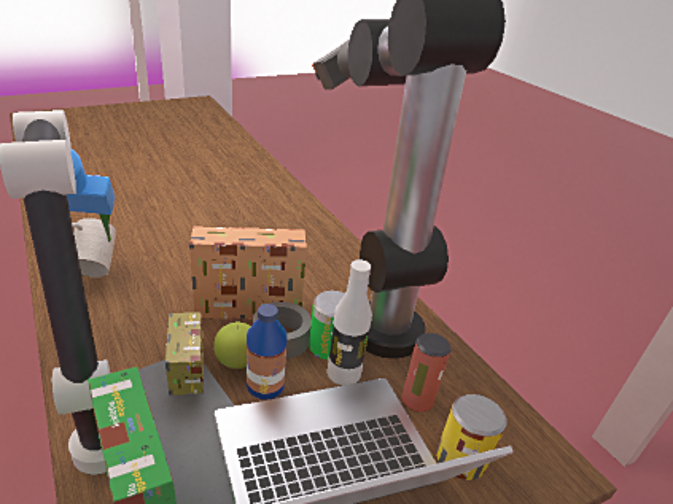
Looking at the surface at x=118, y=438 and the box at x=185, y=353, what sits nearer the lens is the surface at x=118, y=438.
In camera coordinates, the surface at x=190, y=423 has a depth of eighty centimetres.
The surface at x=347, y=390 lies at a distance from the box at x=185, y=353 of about twenty-eight centimetres.
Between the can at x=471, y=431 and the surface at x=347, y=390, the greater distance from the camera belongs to the surface at x=347, y=390.
